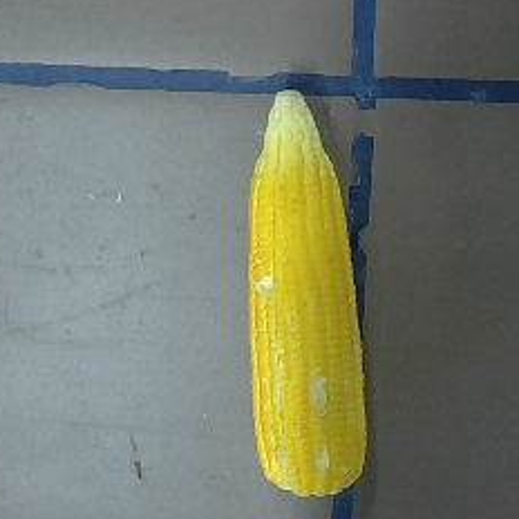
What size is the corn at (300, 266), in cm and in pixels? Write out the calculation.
Physical span: about 18.2 cm
Opposite edges: (290, 92), (314, 496)
Span in pixels = sqrt((314 - 290)^2 + (496 - 92)^2) = 405 px
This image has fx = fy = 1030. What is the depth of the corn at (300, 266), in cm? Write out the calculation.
Depth = focal length * physical span / span in pixels = 1030 * 18.2 / 405 = 46.3 cm
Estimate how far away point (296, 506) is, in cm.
51.8
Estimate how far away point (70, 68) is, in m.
0.479
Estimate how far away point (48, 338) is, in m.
0.504
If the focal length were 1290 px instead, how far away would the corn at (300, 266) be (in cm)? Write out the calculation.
Depth = focal length * physical span / span in pixels = 1290 * 18.2 / 405 = 58.0 cm
